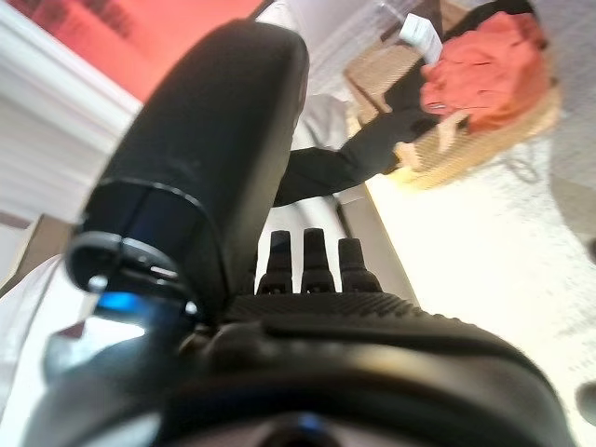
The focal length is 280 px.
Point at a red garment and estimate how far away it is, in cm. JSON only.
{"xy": [489, 74], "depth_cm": 49.2}
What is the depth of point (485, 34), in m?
0.493
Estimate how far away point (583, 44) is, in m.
0.708
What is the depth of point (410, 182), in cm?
72.0
